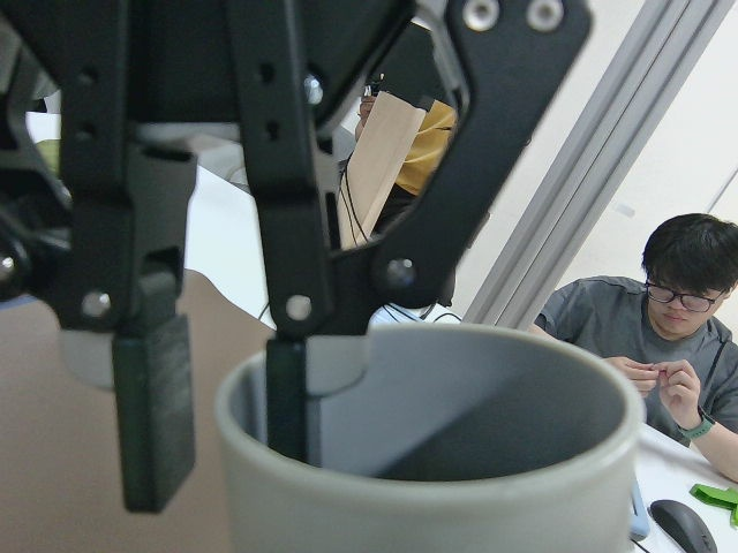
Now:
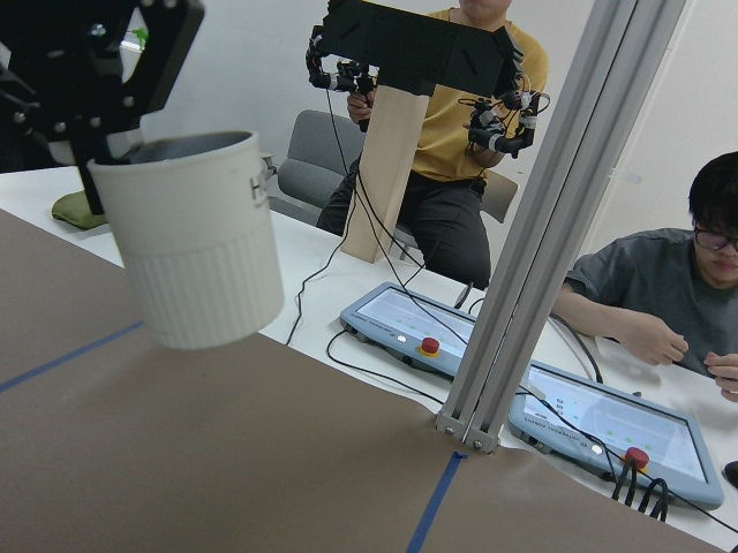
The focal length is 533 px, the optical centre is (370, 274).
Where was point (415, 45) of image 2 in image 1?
[423, 59]
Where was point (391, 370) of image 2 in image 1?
hidden
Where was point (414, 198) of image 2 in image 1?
[392, 209]
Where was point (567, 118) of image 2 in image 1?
[584, 136]
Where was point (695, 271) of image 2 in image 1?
[647, 319]
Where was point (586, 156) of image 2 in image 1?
[595, 175]
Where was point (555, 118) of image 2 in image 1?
[572, 134]
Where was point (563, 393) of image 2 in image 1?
hidden
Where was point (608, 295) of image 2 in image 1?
[564, 330]
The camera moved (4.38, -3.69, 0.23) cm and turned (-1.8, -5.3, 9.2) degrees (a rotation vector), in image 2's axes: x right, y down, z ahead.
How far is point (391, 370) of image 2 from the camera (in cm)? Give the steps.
In image 1: hidden, so can't triangulate
Depth by eye ≈ 86.4 cm
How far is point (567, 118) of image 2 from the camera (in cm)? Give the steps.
In image 1: (584, 136)
Lens distortion: small
With the camera's turn undone = (584, 136) rotated by (1.8, 5.3, -9.2) degrees = (618, 74)
Disparity in x = 618 - 567 = 51 px
Pixels from centre = 618 - 370 = 248 px
Depth = (focal length · move right - pixels from centre · move ahead) / disparity = (533 · 4.38 - 248 · 0.23) / 51 = (2334.54 - 57.04) / 51 = 2277.5 / 51 = 44.7 cm
